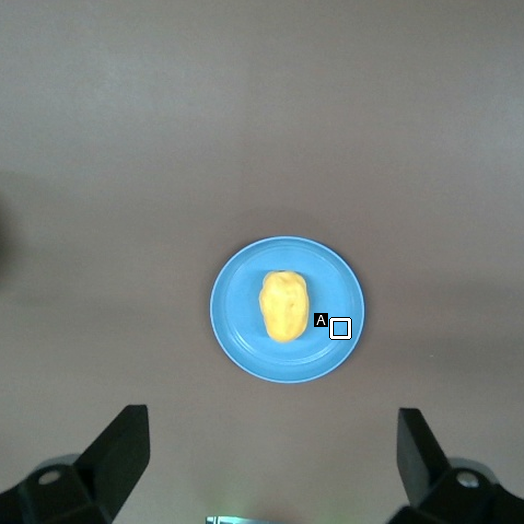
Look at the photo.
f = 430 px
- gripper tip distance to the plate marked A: 409 millimeters.
